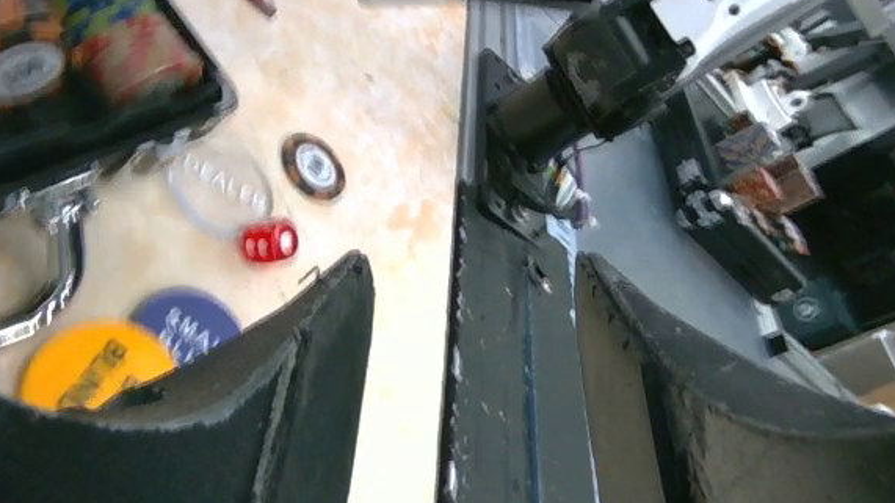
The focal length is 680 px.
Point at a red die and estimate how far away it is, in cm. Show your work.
Position in the image: (268, 238)
Opposite edges: (240, 241), (297, 241)
Apparent size = 297 − 240 = 57 px
Actual size ≈ 2.4 cm
Distance from the camera = focal length × actual size ÷ apparent size = 680 × 2.4 ÷ 57 = 28.6 cm
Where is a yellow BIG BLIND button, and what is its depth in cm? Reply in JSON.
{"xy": [102, 356], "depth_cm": 22.5}
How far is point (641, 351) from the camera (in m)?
0.090
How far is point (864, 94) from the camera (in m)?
4.661
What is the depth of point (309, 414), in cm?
8.8
